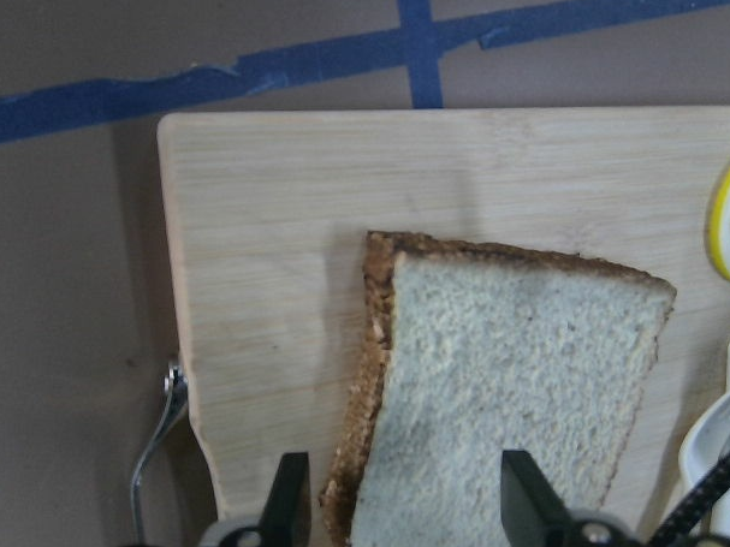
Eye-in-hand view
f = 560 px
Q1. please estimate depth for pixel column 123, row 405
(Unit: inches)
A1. Estimated at 6.1 inches.

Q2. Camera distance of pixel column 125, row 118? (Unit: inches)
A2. Roughly 5.3 inches from the viewpoint.

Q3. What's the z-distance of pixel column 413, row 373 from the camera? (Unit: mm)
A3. 151 millimeters from the camera.

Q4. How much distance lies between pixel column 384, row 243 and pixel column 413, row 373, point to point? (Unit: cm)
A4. I get 3.6 centimeters.

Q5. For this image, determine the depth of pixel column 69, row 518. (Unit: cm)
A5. Close to 15.7 centimeters.

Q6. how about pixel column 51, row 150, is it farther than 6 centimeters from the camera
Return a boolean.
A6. True

